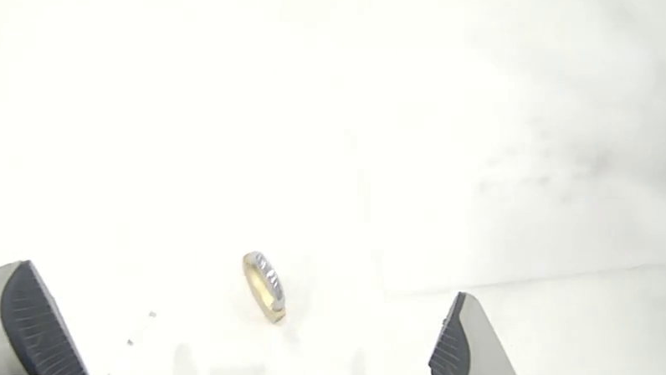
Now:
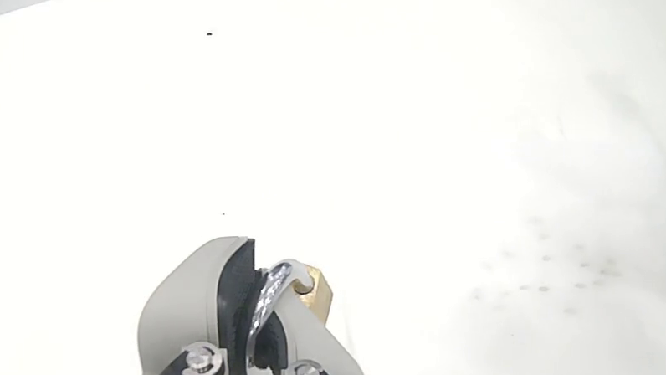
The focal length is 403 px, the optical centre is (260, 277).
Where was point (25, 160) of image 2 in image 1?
[67, 87]
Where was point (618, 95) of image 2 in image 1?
[612, 4]
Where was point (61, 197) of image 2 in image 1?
[104, 118]
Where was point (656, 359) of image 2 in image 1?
[644, 241]
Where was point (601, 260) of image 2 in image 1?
[594, 155]
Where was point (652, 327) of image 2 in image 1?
[640, 213]
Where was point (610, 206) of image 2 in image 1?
[603, 106]
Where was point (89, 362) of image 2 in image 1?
[145, 258]
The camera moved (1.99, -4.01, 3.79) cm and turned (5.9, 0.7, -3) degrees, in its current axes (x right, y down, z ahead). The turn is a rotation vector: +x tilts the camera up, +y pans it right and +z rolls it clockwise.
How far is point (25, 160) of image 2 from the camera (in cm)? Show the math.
Same point in image 1: (67, 87)
Lens distortion: small
Without the rotation = (67, 87) rotated by (-5.9, -0.7, 3) degrees = (78, 125)
Disparity in x = 78 - 25 = 53 px
Pixels from centre = 78 - 260 = -182 px
Depth = (focal length * move right - pixels from centre * move ahead) / disparity = (403 * 1.99 - (-182) * 3.79) / 53 = (801.97 - (-689.78)) / 53 = 1491.75 / 53 = 28.1 cm
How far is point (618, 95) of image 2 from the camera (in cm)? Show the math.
Same point in image 1: (612, 4)
Lens distortion: too large to triangulate
Depth: about 33.7 cm
